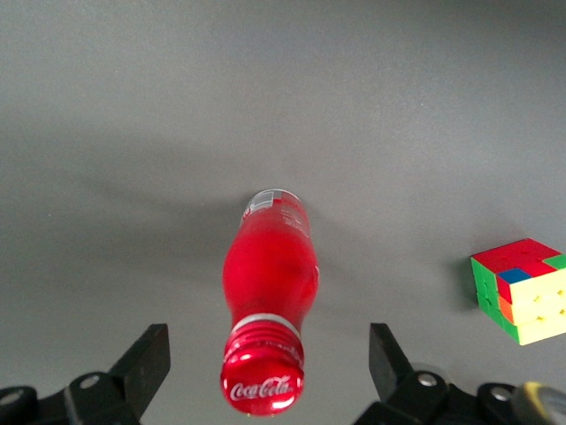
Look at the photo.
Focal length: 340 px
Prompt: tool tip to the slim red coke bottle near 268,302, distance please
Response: About 0.025 m

